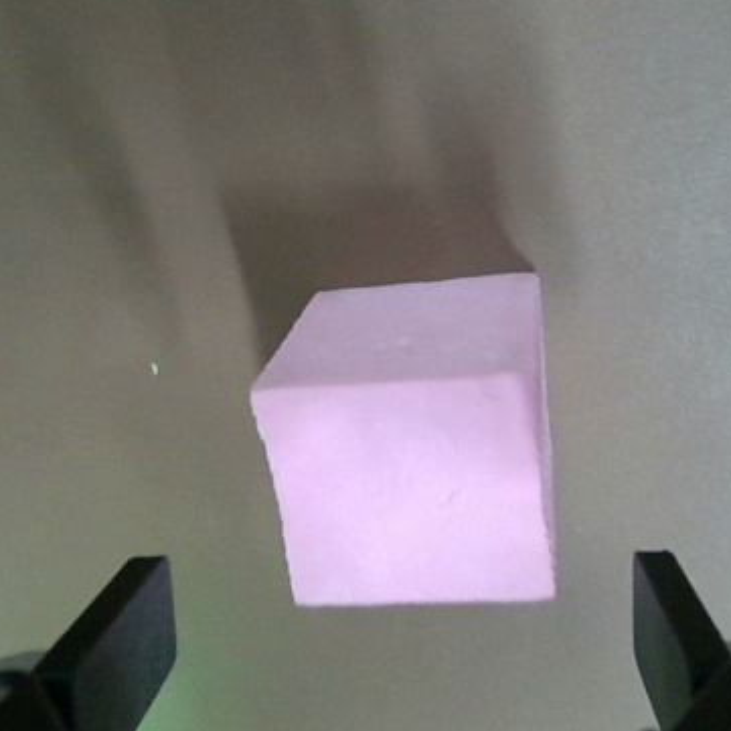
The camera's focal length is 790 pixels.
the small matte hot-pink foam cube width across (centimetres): 5.8
